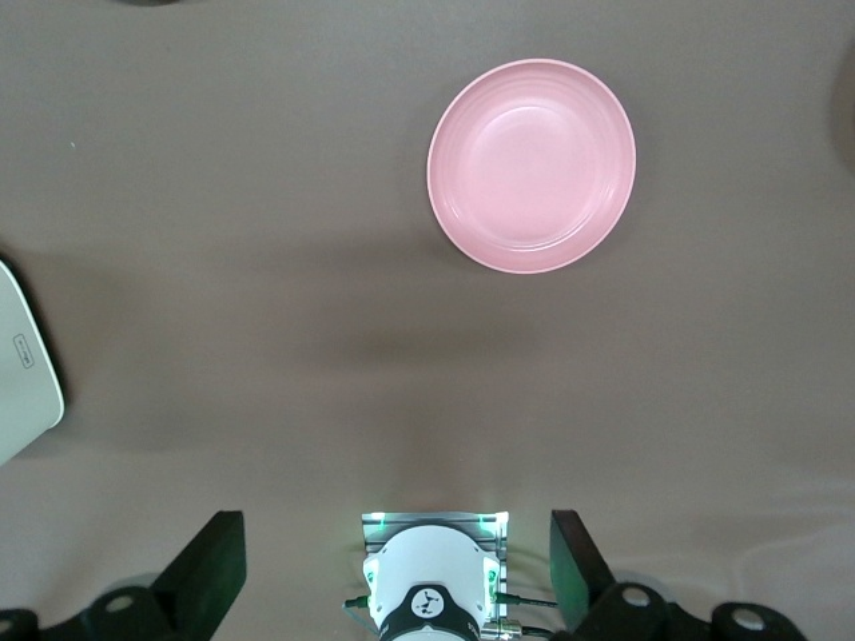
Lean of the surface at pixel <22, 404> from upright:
5°
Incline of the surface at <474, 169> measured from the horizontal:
6°
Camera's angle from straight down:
22°
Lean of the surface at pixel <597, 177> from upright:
69°
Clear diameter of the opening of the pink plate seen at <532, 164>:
0.184 meters
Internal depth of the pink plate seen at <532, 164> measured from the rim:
0.019 meters
